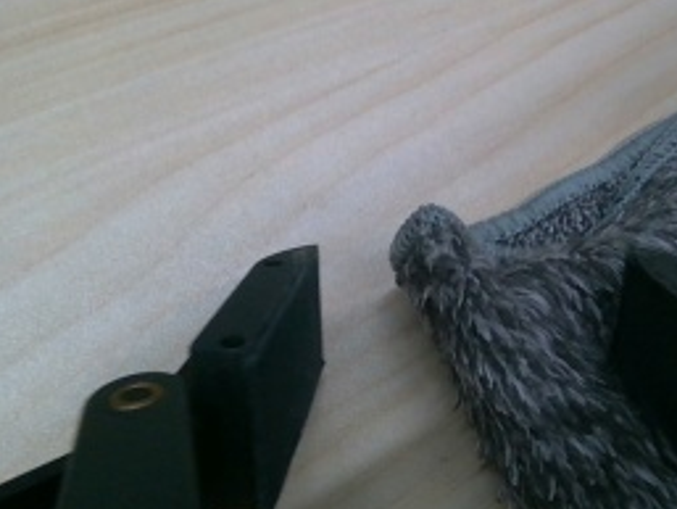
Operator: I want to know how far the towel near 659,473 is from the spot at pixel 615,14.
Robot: The towel near 659,473 and the spot at pixel 615,14 are 13.0 centimeters apart.
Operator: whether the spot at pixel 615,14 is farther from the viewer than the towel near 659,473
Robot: Yep.
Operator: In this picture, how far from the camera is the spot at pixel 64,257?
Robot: In camera coordinates, the spot at pixel 64,257 has a depth of 12.0 centimeters.
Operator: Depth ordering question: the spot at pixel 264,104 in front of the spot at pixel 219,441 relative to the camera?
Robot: Nope.
